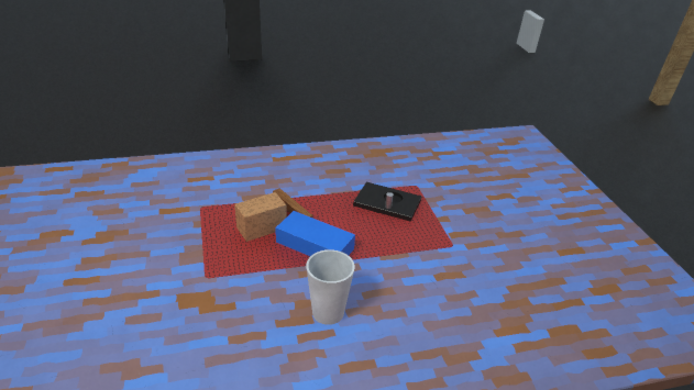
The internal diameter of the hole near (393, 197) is 4 centimeters.
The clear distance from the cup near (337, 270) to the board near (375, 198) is 25 centimeters.
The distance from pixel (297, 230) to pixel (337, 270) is 15 centimeters.
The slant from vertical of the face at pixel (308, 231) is 90°.
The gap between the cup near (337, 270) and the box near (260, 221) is 18 centimeters.
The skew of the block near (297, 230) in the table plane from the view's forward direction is 64°.
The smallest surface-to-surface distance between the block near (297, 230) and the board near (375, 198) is 11 centimeters.
